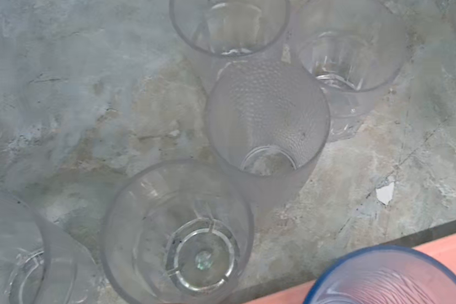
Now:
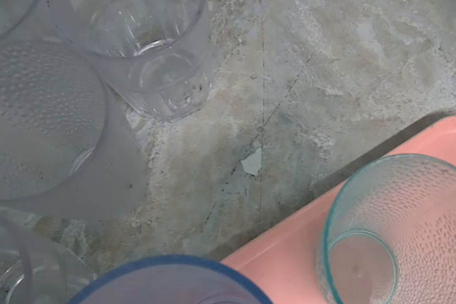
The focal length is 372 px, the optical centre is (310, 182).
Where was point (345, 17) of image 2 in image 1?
out of view
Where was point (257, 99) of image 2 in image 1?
[398, 141]
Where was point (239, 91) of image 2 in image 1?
[383, 131]
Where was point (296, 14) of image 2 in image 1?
[441, 79]
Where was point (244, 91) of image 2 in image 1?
[388, 132]
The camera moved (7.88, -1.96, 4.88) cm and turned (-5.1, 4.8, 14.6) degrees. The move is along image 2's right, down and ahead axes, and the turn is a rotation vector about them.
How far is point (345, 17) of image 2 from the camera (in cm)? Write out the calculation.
Match in image 1: out of view, so can't triangulate
Estimated depth ≈ 32.0 cm
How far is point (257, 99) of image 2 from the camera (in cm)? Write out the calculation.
Match in image 1: (398, 141)
Lens distortion: small, but non-square pixels can throw off triangulation
Estimated depth ≈ 29.3 cm
